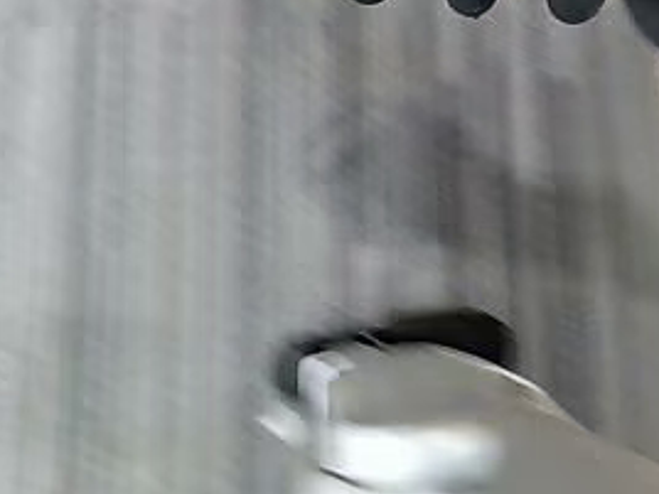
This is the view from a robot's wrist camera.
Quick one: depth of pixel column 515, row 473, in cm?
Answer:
26.0 cm.
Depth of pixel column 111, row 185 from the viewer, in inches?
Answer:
23.8 in.
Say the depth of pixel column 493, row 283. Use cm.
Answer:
59.9 cm.
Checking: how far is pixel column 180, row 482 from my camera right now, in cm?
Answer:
57.7 cm.
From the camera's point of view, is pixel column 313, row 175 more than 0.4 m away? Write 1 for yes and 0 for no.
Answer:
1
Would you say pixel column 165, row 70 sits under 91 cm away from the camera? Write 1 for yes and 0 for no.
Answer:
1
